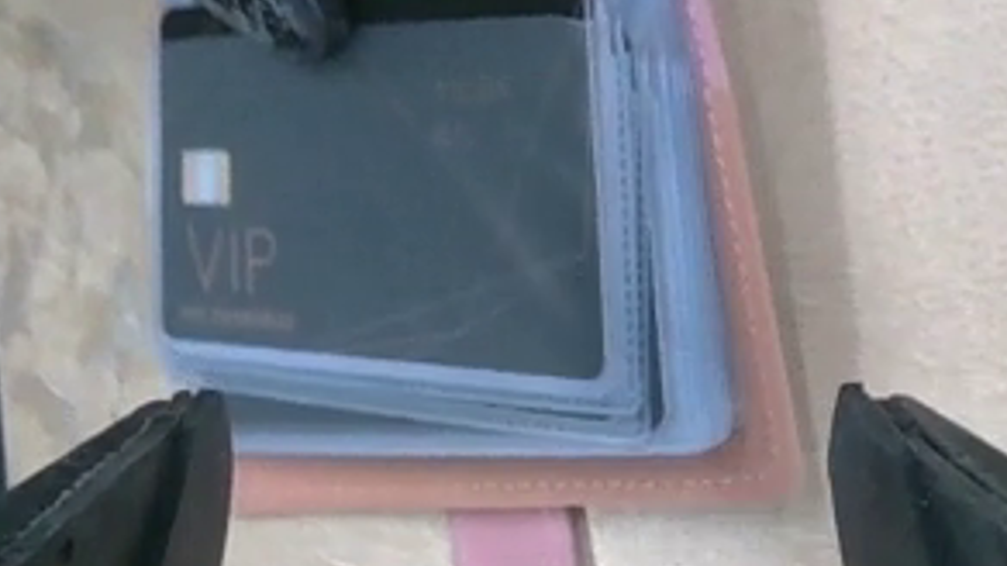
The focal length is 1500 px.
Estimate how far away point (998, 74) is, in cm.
21.6
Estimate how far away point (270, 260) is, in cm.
23.3
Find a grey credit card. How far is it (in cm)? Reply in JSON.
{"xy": [377, 201], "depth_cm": 21.9}
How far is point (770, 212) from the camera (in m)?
0.226
